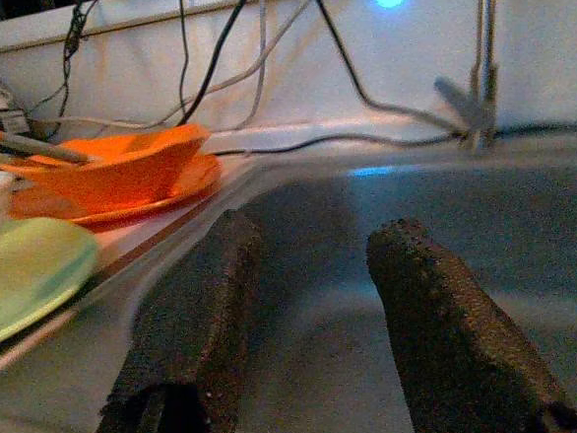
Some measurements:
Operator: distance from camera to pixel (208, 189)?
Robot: Depth: 41.2 centimeters.
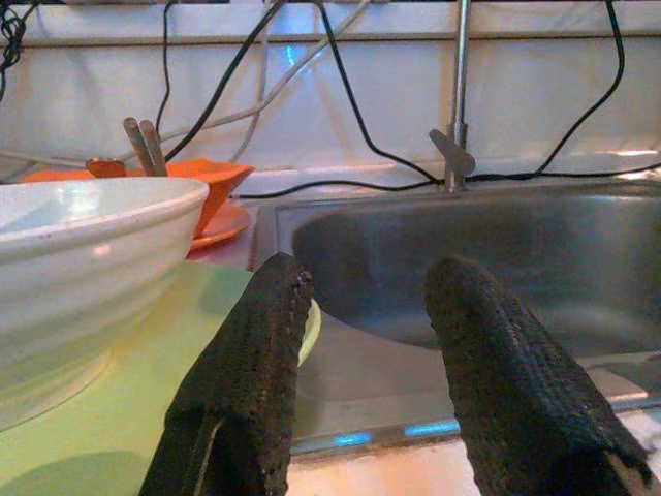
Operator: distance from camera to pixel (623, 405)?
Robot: Depth: 13.8 centimeters.
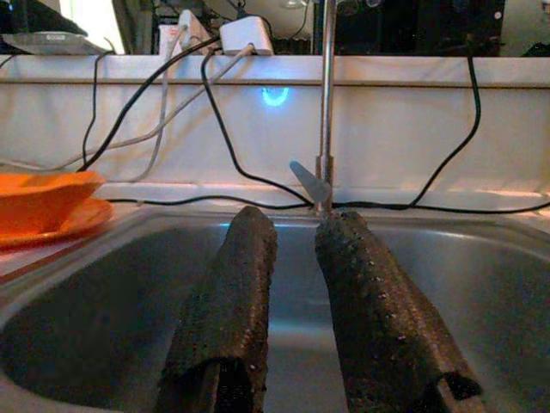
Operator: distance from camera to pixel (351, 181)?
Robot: Depth: 55.5 centimeters.
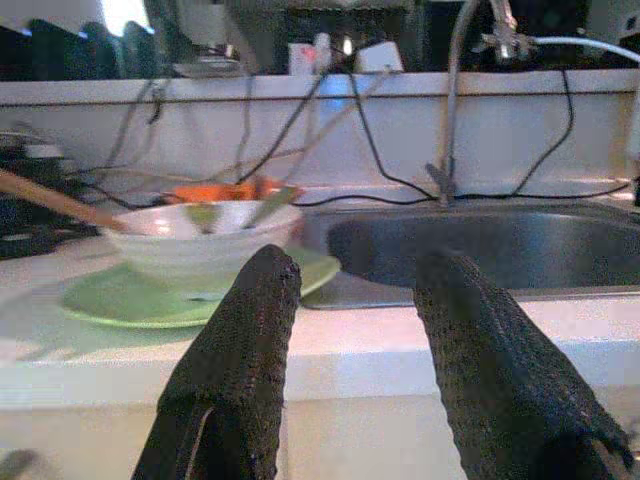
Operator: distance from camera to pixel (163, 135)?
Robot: Depth: 72.3 centimeters.
